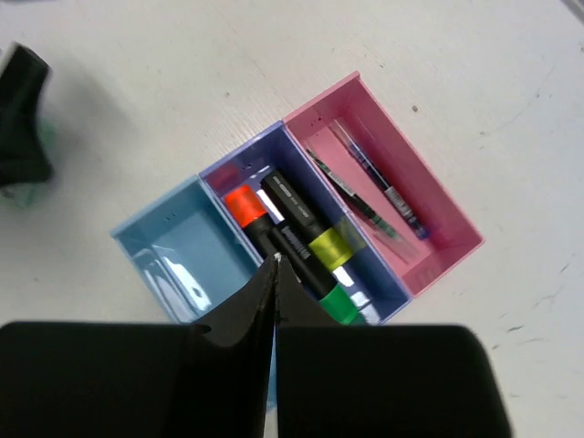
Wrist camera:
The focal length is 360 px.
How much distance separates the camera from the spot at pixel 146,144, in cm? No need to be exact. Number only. 34
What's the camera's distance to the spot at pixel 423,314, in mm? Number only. 333
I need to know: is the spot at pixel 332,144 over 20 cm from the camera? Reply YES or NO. YES
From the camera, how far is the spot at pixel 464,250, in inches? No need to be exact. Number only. 11
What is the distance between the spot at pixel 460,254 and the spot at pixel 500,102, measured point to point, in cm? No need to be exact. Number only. 19
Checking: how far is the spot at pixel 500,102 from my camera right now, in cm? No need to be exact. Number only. 37
